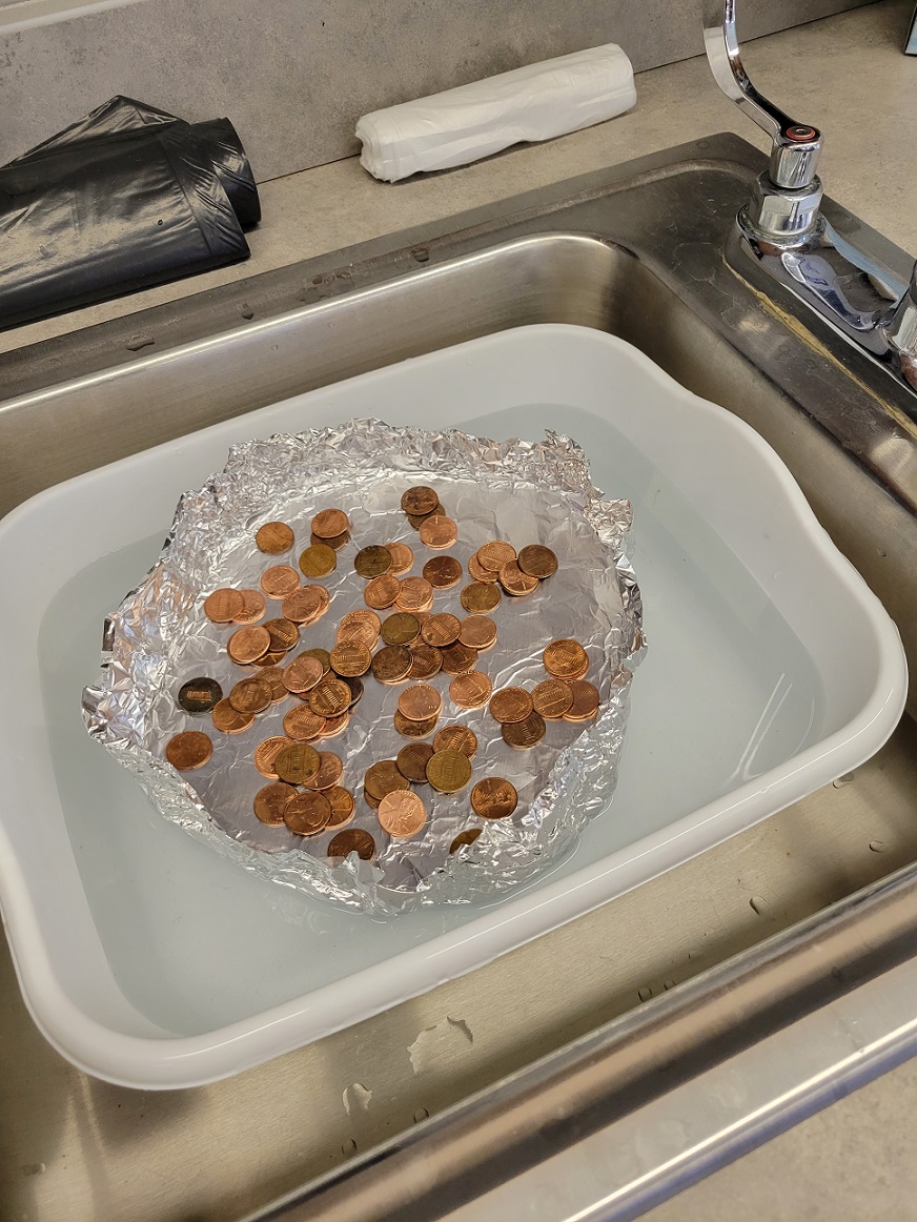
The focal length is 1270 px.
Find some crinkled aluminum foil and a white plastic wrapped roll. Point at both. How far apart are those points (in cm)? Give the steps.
Crinkled aluminum foil: pixel (524, 626), depth ~ 62.4 cm
White plastic wrapped roll: pixel (496, 114), depth ~ 74.6 cm
Gap in the image plane ~ 30.0 cm
Depth gap = 74.6 - 62.4 = 12.2 cm
Total distance = sqrt(gap in the image plane**2 + depth gap**2) = sqrt(30.0**2 + 12.2**2) = 32.4 cm
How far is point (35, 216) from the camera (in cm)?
65.8
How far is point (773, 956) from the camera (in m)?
0.475
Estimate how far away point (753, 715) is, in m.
0.590
